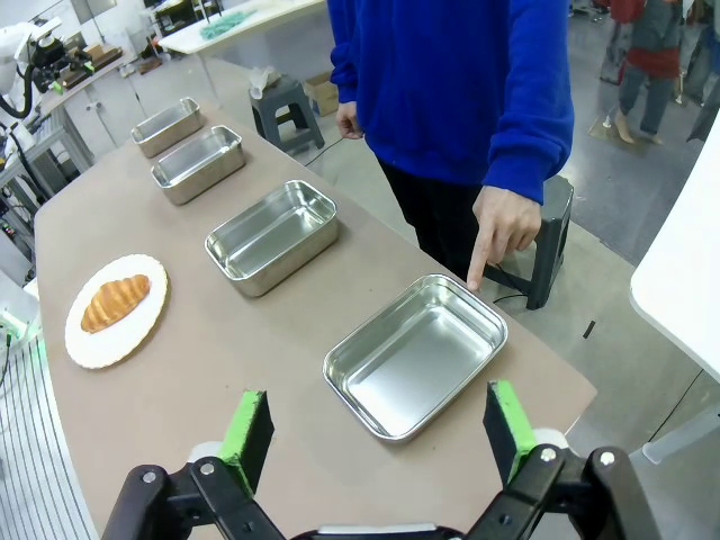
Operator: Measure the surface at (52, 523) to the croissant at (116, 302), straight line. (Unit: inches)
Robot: It comes to 18.2 in.
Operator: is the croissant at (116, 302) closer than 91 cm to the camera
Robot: Yes.
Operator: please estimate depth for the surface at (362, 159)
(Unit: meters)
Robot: 2.271 m or so.
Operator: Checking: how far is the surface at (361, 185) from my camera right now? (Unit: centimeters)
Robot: I'd say 212.2 cm.
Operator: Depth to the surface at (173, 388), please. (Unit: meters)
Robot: Roughly 0.494 m.
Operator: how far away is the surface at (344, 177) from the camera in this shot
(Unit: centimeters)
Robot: Roughly 219.5 cm from the viewpoint.
